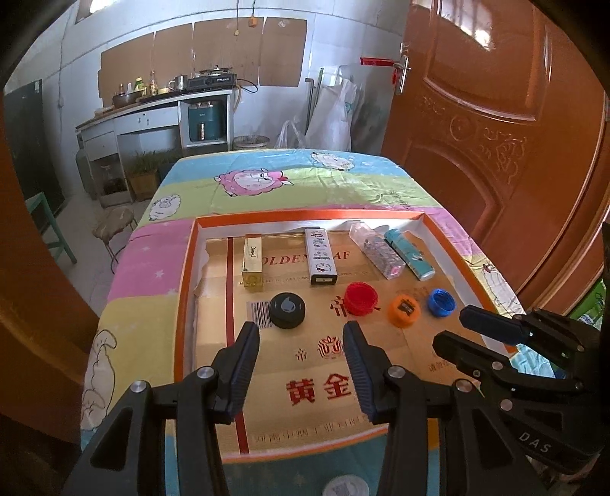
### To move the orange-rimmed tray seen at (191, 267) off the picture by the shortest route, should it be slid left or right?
Left.

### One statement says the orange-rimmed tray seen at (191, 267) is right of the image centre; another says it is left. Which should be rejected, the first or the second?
The first.

